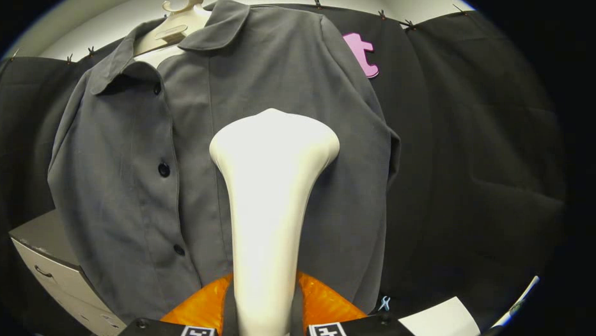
| depth to the shirt at pixel [136, 173] | 166 millimetres |
| real distance the shirt at pixel [136, 173] to the surface at [398, 238] | 1146 millimetres |
| the surface at [331, 175] z distance from camera | 193 millimetres |
| nearer to lens (the surface at [223, 36] / the surface at [279, 159]) | the surface at [279, 159] |
| Euclidean the surface at [331, 175]–the surface at [279, 159] | 81 millimetres |
| depth reading for the surface at [377, 183] | 194 millimetres |
| 3D dist the surface at [223, 36] to the surface at [358, 207] | 250 millimetres |
| the surface at [327, 220] → the surface at [377, 183] length | 65 millimetres |
